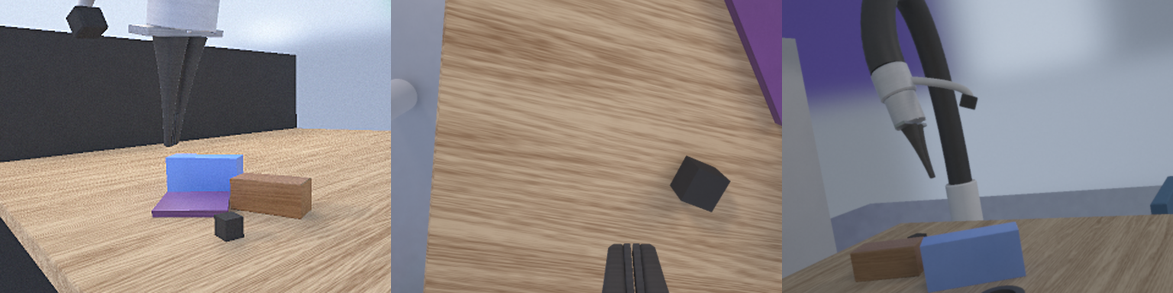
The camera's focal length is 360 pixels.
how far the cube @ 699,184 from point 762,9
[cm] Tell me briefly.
The cube @ 699,184 and point 762,9 are 10.3 cm apart.
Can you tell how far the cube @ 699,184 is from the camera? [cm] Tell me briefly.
The camera depth at the cube @ 699,184 is 21.6 cm.
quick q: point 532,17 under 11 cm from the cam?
No.
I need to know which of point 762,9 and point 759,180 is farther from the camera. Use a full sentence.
Out of point 762,9 and point 759,180, the one further from the camera is point 759,180.
